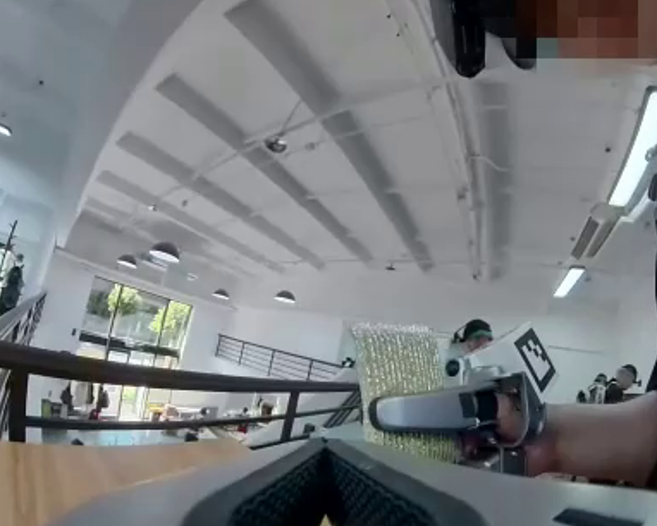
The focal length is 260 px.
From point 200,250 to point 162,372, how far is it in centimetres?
695.3

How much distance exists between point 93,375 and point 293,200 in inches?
170.45

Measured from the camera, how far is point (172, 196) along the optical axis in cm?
523.8

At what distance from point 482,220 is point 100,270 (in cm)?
853.5

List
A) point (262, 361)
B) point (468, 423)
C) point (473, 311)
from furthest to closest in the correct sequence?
point (262, 361)
point (473, 311)
point (468, 423)

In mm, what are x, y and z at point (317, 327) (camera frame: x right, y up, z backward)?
(-279, -1588, -6261)

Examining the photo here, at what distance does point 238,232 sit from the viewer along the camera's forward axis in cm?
635.5

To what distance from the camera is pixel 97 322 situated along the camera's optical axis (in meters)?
5.330

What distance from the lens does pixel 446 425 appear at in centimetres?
14.7

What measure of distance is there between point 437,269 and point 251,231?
172.73 inches

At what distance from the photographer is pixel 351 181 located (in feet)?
13.743

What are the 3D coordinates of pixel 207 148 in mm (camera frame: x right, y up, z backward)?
(-1979, 1964, -4063)

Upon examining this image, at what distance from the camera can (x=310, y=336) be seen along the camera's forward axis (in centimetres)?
621.9

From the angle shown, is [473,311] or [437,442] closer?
[437,442]

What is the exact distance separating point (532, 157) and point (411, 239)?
2625mm

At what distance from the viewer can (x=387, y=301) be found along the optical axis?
19.009 ft

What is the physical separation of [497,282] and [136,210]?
27.236 ft

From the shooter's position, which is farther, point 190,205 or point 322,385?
point 190,205

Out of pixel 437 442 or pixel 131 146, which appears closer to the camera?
pixel 437 442

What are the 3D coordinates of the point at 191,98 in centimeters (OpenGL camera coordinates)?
(-186.9, 238.4, -323.0)

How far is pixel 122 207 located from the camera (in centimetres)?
538.7

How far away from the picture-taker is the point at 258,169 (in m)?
4.153

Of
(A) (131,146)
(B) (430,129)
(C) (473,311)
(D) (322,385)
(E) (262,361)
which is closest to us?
(D) (322,385)
